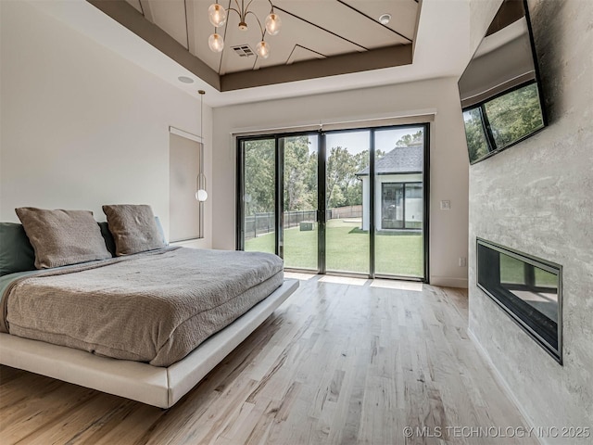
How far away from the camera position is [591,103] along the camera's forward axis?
0.93m

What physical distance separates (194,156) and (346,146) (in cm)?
249

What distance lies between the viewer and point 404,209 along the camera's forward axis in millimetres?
4023

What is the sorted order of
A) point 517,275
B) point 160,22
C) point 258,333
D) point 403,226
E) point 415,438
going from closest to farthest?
point 415,438 → point 517,275 → point 258,333 → point 160,22 → point 403,226

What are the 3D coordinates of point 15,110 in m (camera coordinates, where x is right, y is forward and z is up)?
(-2.41, 2.35, 0.96)

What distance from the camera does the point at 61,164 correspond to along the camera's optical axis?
271cm

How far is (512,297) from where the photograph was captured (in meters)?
1.65

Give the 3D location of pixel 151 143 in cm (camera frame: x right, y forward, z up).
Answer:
(-195, 369, 107)

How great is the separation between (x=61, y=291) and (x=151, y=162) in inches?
99.3

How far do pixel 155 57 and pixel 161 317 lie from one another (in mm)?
3224

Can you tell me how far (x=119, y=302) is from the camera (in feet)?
4.74

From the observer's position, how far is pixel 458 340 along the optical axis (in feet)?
7.23

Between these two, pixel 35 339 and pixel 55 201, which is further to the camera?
pixel 55 201

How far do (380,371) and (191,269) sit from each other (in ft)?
5.10

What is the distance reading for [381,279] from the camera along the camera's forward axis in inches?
162

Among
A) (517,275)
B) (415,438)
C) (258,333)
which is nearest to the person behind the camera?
(415,438)

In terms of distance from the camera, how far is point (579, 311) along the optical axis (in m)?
0.99

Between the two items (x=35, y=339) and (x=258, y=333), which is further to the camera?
(x=258, y=333)

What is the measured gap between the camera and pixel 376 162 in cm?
414

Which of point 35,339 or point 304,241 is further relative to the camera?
point 304,241

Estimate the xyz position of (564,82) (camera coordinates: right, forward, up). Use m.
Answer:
(1.07, 1.09, 0.55)

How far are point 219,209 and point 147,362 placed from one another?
3721mm

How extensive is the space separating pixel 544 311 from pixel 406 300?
192 cm
